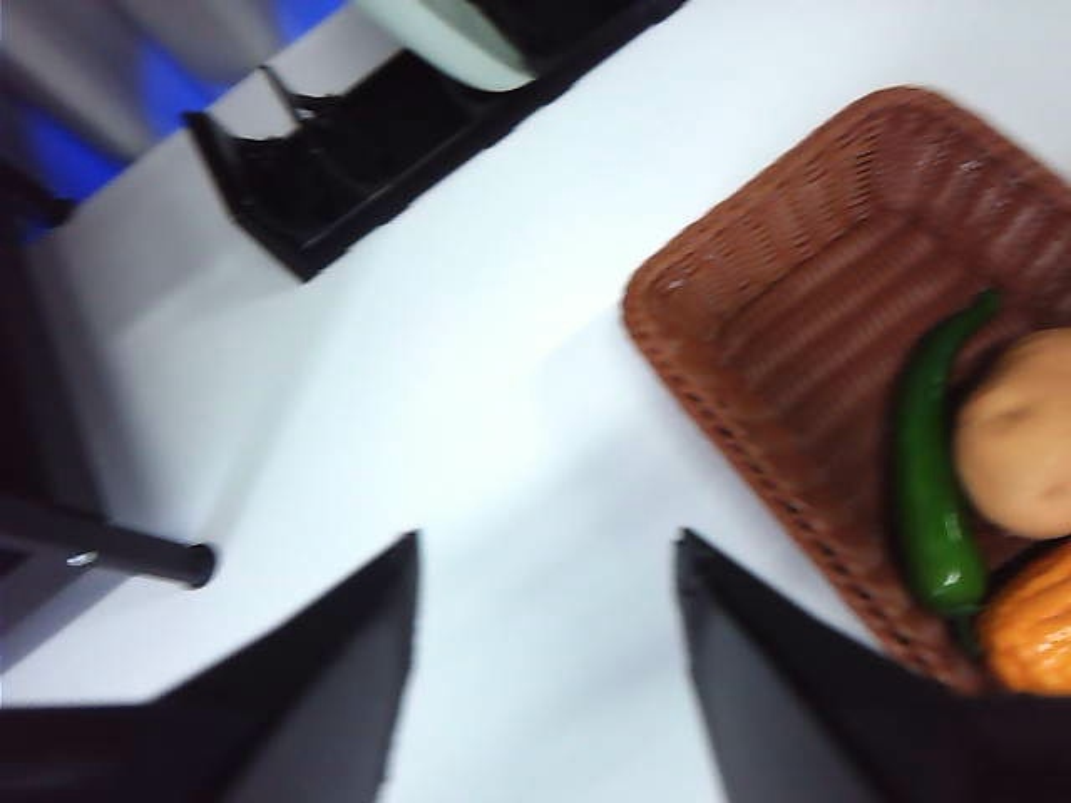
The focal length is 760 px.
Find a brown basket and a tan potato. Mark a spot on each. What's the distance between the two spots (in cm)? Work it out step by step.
Brown basket: at (778, 317), depth ≈ 42.5 cm
Tan potato: at (1013, 425), depth ≈ 31.1 cm
Gap across the image ≈ 8.3 cm
Depth gap = 42.5 − 31.1 = 11.4 cm
Total distance = √(gap across the image² + depth gap²) = √(8.3² + 11.4²) = 14.1 cm
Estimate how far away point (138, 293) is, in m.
0.595
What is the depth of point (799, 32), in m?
0.499
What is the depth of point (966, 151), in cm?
37.1
